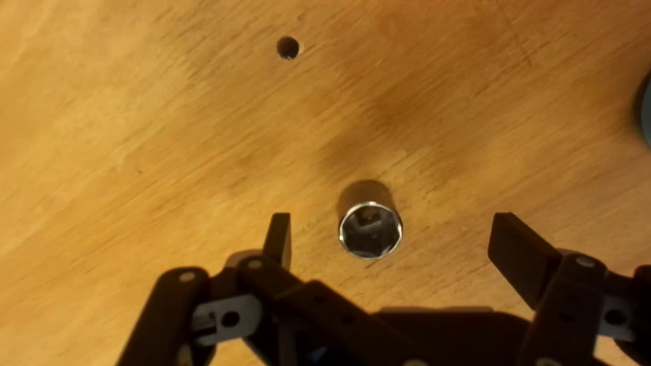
| pixel column 270, row 190 range from camera | 18.1 centimeters |
| Euclidean distance pixel column 578, row 130 to the small metal socket at pixel column 370, row 221 | 10.2 centimeters |
| closer to camera (pixel column 295, row 20 vs pixel column 45, row 277) | pixel column 295, row 20 |
| sensor-to-small metal socket at pixel column 370, row 221 distance | 16.0 centimeters |
| pixel column 270, row 190 to pixel column 281, row 113 dist | 3.8 centimeters |
| farthest of pixel column 616, row 264 and pixel column 625, row 29 | pixel column 616, row 264 |
